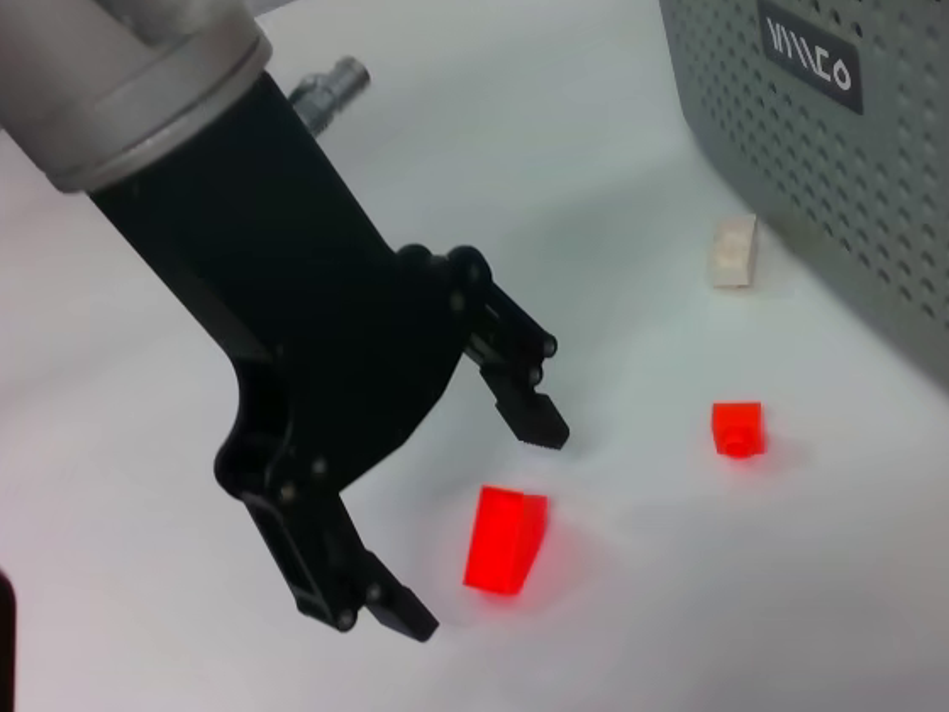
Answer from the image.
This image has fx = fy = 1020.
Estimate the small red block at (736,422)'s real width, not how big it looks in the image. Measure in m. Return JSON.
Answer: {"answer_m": 0.016}
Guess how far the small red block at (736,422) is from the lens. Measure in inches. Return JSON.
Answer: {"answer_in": 13.1}
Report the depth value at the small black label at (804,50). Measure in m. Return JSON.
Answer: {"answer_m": 0.313}
